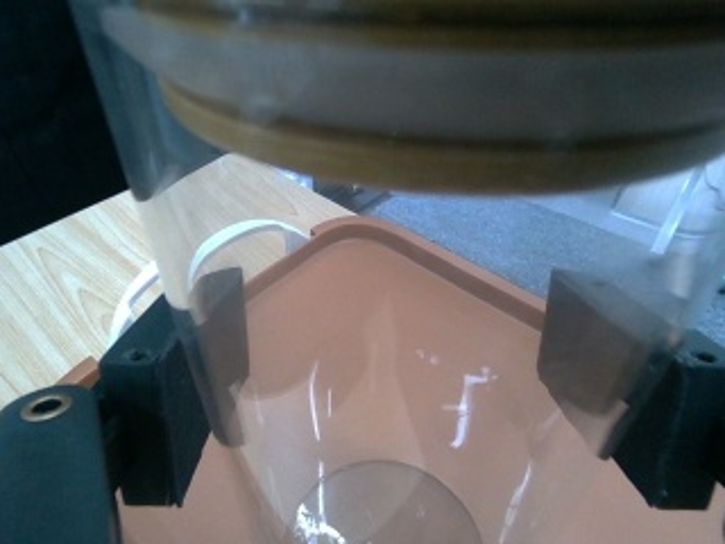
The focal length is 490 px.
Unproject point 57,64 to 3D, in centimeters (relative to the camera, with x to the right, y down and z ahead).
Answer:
(-63.8, -43.4, 100.7)

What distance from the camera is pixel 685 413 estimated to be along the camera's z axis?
0.237ft

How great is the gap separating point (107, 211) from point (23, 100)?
78.2 cm

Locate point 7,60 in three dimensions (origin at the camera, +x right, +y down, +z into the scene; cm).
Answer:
(-69.4, -41.5, 93.8)

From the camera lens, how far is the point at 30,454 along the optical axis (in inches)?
2.14

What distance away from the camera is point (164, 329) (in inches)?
3.04

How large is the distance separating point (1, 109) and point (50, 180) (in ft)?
0.572

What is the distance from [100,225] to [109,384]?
1.333 feet

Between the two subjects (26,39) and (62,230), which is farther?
(26,39)

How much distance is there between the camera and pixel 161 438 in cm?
7.1

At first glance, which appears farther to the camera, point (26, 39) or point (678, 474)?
point (26, 39)

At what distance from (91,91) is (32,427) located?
1.246m

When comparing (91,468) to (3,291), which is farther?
(3,291)

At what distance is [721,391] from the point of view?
0.071 meters

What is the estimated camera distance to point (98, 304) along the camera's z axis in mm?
349

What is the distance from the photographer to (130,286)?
1.186 feet

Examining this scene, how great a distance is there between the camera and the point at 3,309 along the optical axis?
1.128 feet

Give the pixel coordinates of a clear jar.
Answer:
(415, 227)
